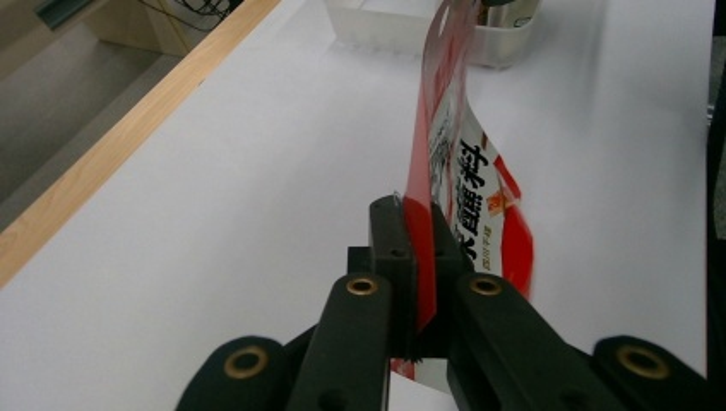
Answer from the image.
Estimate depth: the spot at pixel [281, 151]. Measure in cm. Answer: ~35.7 cm
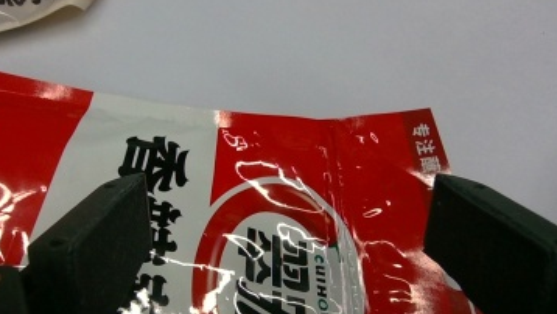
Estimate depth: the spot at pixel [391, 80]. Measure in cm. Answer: ~20.3 cm
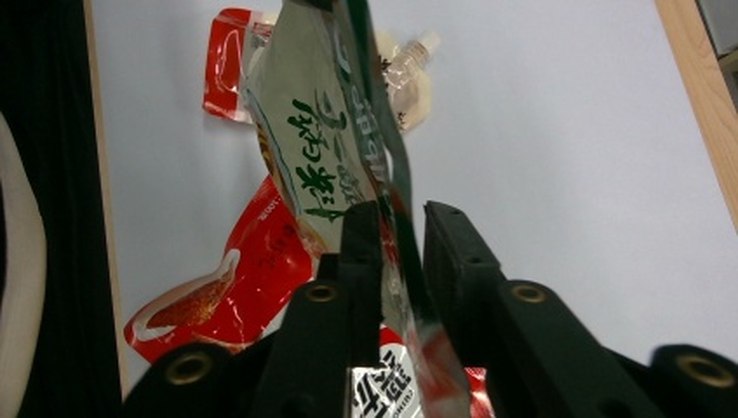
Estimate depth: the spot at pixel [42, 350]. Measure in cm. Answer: ~26.5 cm
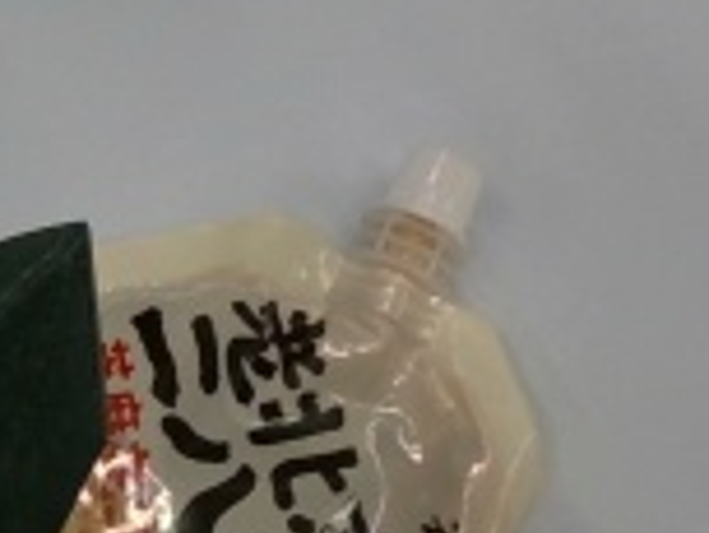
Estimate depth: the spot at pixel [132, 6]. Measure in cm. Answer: ~22.9 cm
